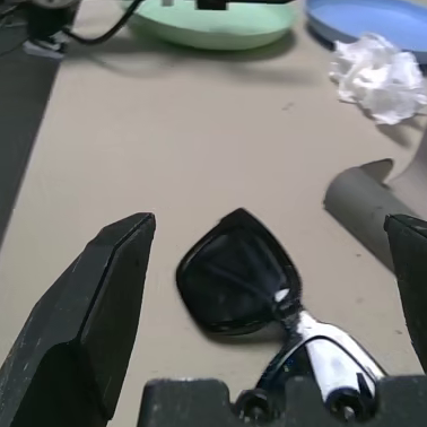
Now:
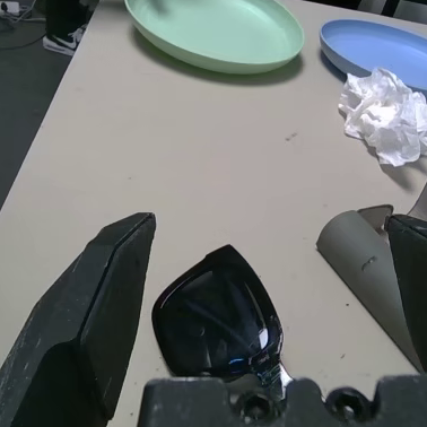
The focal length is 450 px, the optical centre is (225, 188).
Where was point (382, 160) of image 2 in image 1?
[377, 121]
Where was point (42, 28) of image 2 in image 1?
[23, 33]
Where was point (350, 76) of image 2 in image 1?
[339, 43]
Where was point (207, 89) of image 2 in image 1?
[200, 69]
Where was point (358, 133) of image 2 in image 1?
[352, 98]
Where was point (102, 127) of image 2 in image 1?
[103, 112]
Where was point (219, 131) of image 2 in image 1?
[217, 107]
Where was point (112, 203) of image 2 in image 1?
[123, 182]
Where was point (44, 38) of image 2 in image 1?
[26, 43]
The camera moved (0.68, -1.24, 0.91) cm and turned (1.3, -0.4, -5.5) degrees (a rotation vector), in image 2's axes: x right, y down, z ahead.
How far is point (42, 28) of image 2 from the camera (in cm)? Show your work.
Same point in image 1: (23, 33)
Lens distortion: small
Corrected for the turn = (23, 33) rotated by (-1.3, 0.4, 5.5) degrees = (43, 27)
Shift in x = 43 − 42 = 1 px, too small to triangulate
Depth ≈ 206.6 cm
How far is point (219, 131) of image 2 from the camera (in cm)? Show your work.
Same point in image 1: (217, 107)
Lens distortion: small
Corrected for the turn = (217, 107) rotated by (-1.3, 0.4, 5.5) degrees = (227, 117)
Shift in y = 117 − 131 = -14 px
Pixels from centre = 117 − 188 = -71 px
Depth = (focal length × move down − pixels from centre × move ahead) / shift = (450 × (-1.24) − (-71) × 0.91) / (-14) = (-558 − (-64.61)) / (-14) = -493.39 / (-14) = 35.2 cm
